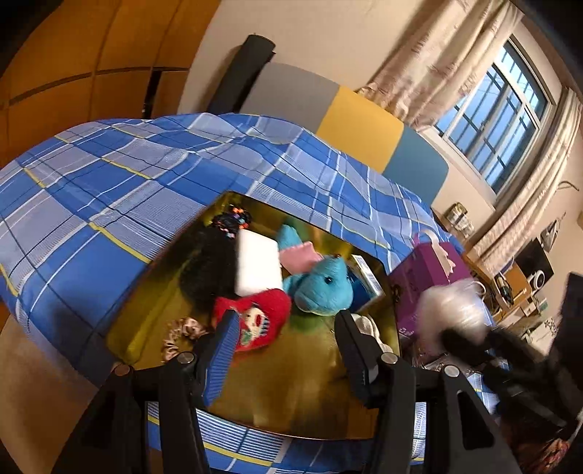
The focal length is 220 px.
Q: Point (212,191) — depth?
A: 0.387 meters.
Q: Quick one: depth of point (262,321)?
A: 0.208 meters.
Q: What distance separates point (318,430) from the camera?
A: 0.175 meters.
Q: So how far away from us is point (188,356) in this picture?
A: 0.076 meters.
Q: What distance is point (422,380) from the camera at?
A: 0.065 meters.
